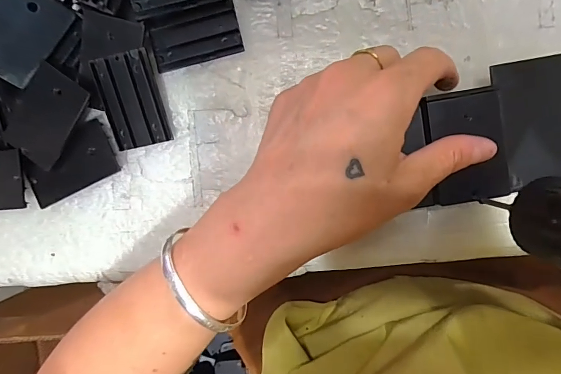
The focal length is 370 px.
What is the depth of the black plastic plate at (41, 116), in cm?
22.5
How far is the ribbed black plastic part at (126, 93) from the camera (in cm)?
22.4
